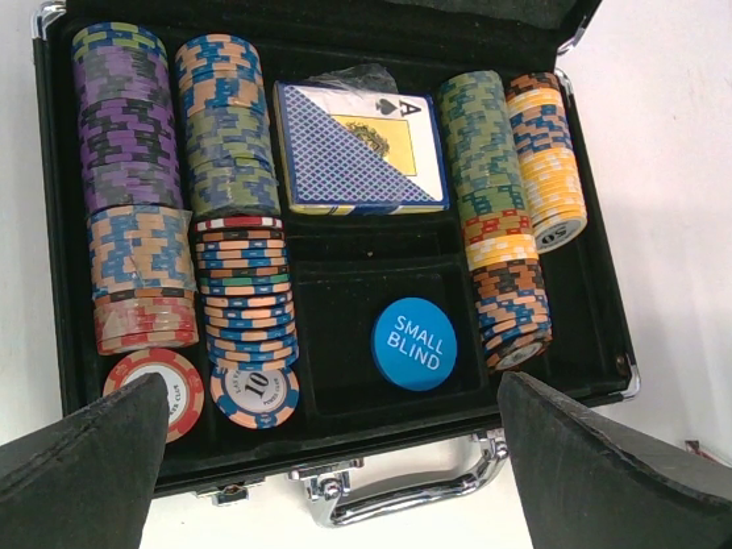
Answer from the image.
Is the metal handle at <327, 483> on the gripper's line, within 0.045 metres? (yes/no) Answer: no
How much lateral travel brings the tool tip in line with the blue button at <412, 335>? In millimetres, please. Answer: right: 40 millimetres
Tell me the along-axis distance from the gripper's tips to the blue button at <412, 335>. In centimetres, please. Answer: 10.1 centimetres
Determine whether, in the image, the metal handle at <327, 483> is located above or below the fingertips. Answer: below
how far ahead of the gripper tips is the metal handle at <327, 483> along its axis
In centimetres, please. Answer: 2.0 centimetres
